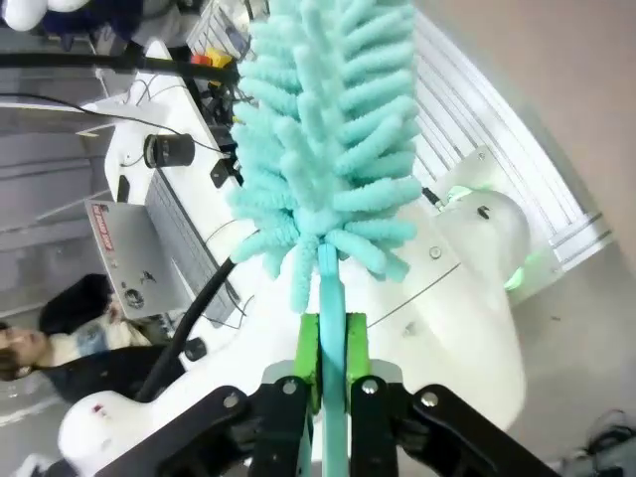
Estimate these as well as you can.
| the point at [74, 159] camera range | 113.0 inches |
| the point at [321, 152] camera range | 4.4 inches |
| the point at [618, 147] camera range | 11.3 inches |
